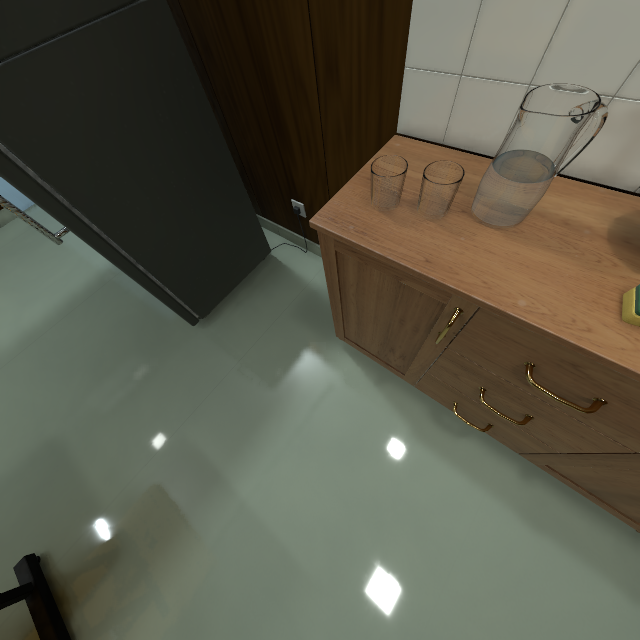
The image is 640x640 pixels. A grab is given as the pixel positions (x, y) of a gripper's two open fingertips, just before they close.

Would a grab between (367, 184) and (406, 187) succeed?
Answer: Yes

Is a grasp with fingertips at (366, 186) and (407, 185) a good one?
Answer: Yes

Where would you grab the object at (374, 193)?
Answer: [[368, 188], [407, 185]]

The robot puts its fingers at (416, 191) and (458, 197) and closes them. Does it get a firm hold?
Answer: Yes

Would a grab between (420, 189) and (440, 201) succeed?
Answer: No

